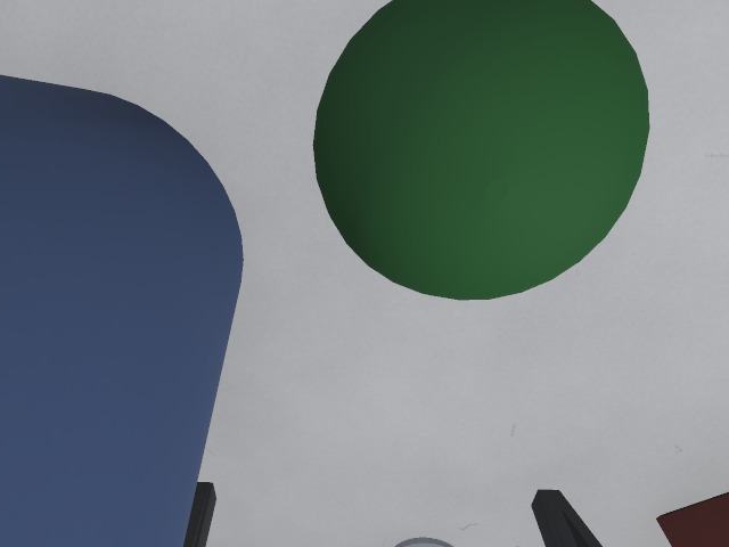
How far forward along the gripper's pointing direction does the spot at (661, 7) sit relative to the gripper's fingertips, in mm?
Around 20 millimetres to go.
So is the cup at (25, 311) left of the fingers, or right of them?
Left, I think.
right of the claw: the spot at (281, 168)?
no
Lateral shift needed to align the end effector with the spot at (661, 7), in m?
0.041 metres right, approximately.
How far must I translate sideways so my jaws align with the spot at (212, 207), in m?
0.032 metres left, more or less.
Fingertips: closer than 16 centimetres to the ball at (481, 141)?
yes
